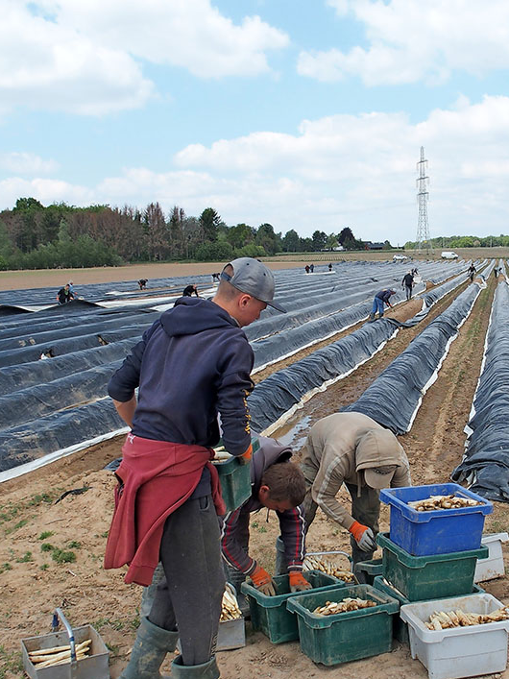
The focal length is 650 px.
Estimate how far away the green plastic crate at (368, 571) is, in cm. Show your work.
Edges: (353, 569), (383, 569)
Actual span ≈ 22.4 cm
Apparent span = 383 - 353 = 30 px
Depth = focal length · actual span / apparent span = 650 · 22.4 / 30 = 485.3 cm
